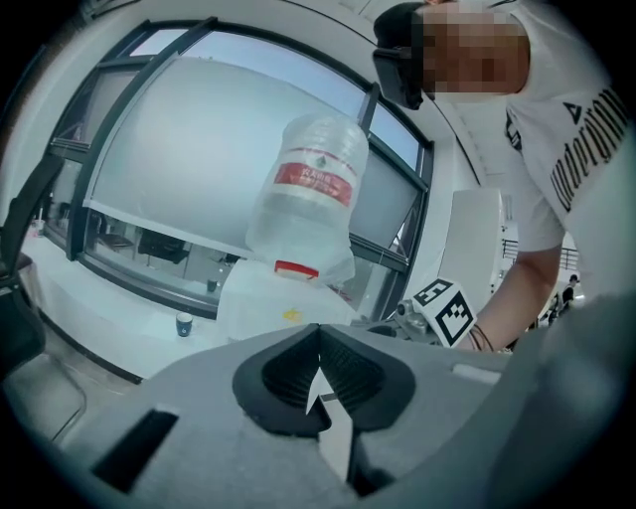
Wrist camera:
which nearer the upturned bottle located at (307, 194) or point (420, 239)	The upturned bottle located at (307, 194).
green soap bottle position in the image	Green soap bottle not visible.
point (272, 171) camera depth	14 in.
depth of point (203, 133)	24 in.
